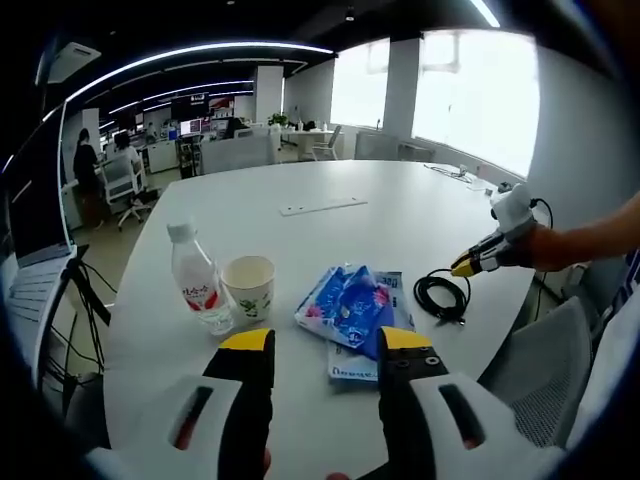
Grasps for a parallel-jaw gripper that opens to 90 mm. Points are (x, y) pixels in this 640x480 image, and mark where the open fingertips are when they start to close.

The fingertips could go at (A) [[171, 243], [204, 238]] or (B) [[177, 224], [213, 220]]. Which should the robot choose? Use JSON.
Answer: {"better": "A", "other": "misses"}

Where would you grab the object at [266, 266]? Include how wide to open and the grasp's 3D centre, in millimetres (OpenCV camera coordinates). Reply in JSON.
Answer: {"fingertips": [[158, 247], [227, 230]], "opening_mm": 88, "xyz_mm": [-150, 1, 201]}

